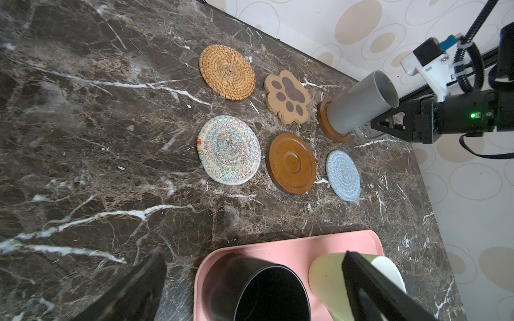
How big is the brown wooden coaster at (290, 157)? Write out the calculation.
Physical span ~ 10.7 cm
Edge pixels: (277, 136), (305, 192)
Span in pixels = sqrt((305 - 277)**2 + (192 - 136)**2) = 63 px
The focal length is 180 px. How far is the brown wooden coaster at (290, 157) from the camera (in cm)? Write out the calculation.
Depth = focal length * physical span / span in pixels = 180 * 10.7 / 63 = 30.6 cm
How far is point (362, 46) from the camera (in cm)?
50.7
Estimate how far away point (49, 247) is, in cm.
16.9
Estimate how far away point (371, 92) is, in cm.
33.4
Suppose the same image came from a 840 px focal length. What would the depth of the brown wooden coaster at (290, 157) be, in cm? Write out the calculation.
Depth = focal length * physical span / span in pixels = 840 * 10.7 / 63 = 142.7 cm
